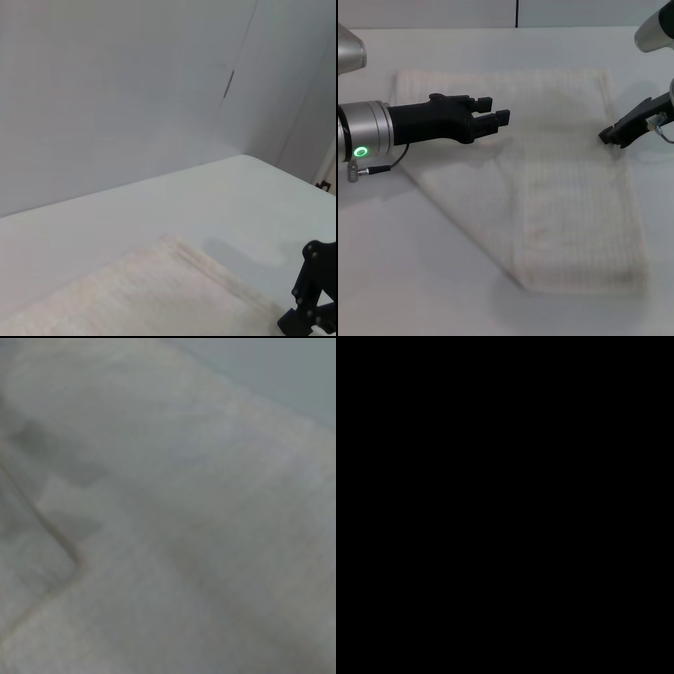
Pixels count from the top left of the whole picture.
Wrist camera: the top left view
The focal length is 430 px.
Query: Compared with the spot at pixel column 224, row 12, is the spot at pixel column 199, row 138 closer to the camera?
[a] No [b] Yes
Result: [a]
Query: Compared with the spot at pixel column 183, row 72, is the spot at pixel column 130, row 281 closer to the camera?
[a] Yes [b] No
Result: [a]
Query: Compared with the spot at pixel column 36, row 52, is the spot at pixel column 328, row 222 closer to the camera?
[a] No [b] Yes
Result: [a]
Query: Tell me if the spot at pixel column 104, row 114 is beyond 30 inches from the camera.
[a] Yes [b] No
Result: [b]
